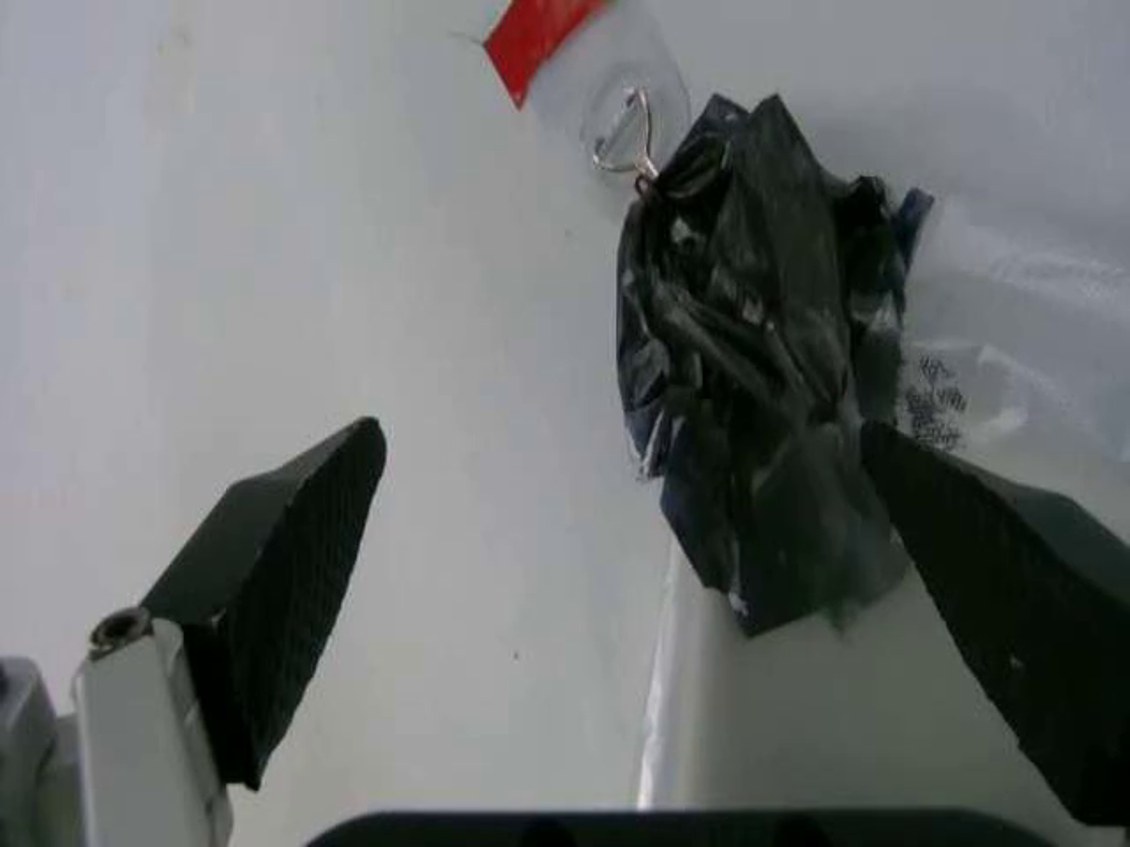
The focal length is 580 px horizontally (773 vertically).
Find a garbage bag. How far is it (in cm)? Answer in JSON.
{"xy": [763, 263], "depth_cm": 13.6}
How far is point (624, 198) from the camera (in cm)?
19.0
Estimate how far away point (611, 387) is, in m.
0.20
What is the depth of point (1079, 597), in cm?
7.0
